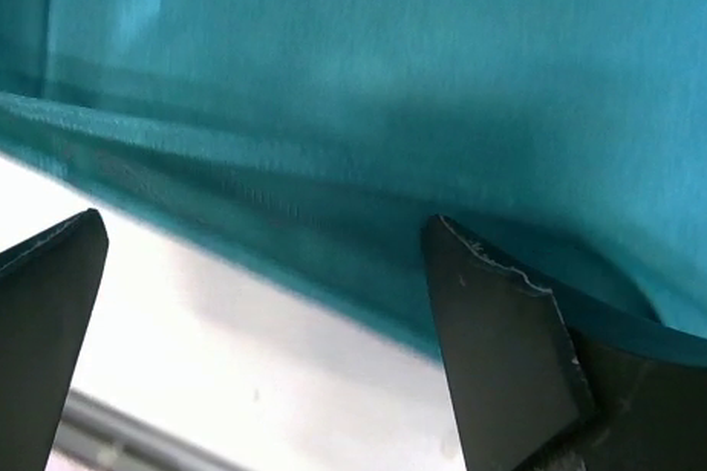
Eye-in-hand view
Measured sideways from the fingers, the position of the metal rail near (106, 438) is 7.3 centimeters left.
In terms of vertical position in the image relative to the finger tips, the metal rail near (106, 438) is further down.
